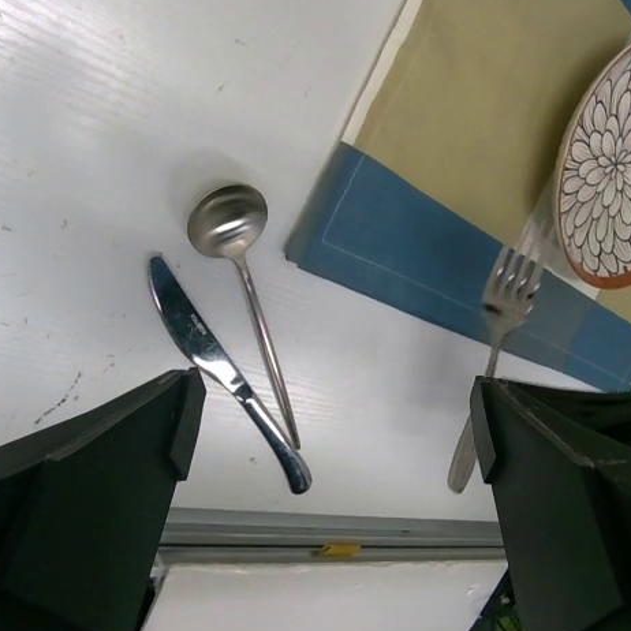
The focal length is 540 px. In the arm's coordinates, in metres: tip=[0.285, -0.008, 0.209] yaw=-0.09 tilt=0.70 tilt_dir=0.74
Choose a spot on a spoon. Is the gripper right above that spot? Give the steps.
Spoon: pixel (228, 219)
Going straight down, the gripper lands at: (175, 239)
Gap right in the picture ≈ 0.026 m
Gap up in the picture ≈ 0.013 m
Picture right, in the arm's axes = (cos(yaw), sin(yaw)) = (cos(-0.09), sin(-0.09)) = (0.996, -0.090)
Picture up, in the arm's axes = (-sin(yaw), cos(yaw)) = (0.090, 0.996)
Move = gap right × picture right + gap up × picture up = 0.026 × (0.996, -0.090) + 0.013 × (0.090, 0.996) = (0.027, 0.011) m
New position = tip + move = (0.285, -0.008) + (0.027, 0.011) = (0.312, 0.003) m
Length of the move = √(0.027² + 0.011²) = 0.029 m
Lined up (within 0.02 m)? 0.029 ≥ 0.02, so no
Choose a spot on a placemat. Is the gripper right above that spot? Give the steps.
Placemat: pixel (435, 178)
Going straight down, the gripper lands at: (175, 239)
Gap right in the picture ≈ 0.179 m
Gap up in the picture ≈ 0.025 m
Picture right, in the arm's axes = (cos(yaw), sin(yaw)) = (cos(-0.09), sin(-0.09)) = (0.996, -0.090)
Picture up, in the arm's axes = (-sin(yaw), cos(yaw)) = (0.090, 0.996)
Move = gap right × picture right + gap up × picture up = 0.179 × (0.996, -0.090) + 0.025 × (0.090, 0.996) = (0.181, 0.009) m
New position = tip + move = (0.285, -0.008) + (0.181, 0.009) = (0.466, 0.001) m
Length of the move = √(0.181² + 0.009²) = 0.181 m
Lined up (within 0.02 m)? 0.181 ≥ 0.02, so no
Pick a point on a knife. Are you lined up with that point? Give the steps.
Knife: pixel (189, 331)
Going straight down, the gripper lands at: (175, 239)
Gap right in the picture ≈ 0.002 m
Gap up in the picture ≈ -0.058 m
Picture right, in the arm's axes = (cos(yaw), sin(yaw)) = (cos(-0.09), sin(-0.09)) = (0.996, -0.090)
Picture up, in the arm's axes = (-sin(yaw), cos(yaw)) = (0.090, 0.996)
Move = gap right × picture right + gap up × picture up = 0.002 × (0.996, -0.090) + (-0.058) × (0.090, 0.996) = (-0.003, -0.058) m
New position = tip + move = (0.285, -0.008) + (-0.003, -0.058) = (0.282, -0.066) m
Length of the move = √((-0.003)² + (-0.058)²) = 0.058 m
Lined up (within 0.02 m)? 0.058 ≥ 0.02, so no
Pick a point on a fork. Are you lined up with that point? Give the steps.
Fork: pixel (514, 279)
Going straight down, the gripper lands at: (175, 239)
Gap right in the picture ≈ 0.266 m
Gap up in the picture ≈ -0.060 m
Picture right, in the arm's axes = (cos(yaw), sin(yaw)) = (cos(-0.09), sin(-0.09)) = (0.996, -0.090)
Picture up, in the arm's axes = (-sin(yaw), cos(yaw)) = (0.090, 0.996)
Move = gap right × picture right + gap up × picture up = 0.266 × (0.996, -0.090) + (-0.060) × (0.090, 0.996) = (0.260, -0.084) m
New position = tip + move = (0.285, -0.008) + (0.260, -0.084) = (0.545, -0.092) m
Length of the move = √(0.260² + (-0.084)²) = 0.273 m
Lined up (within 0.02 m)? 0.273 ≥ 0.02, so no
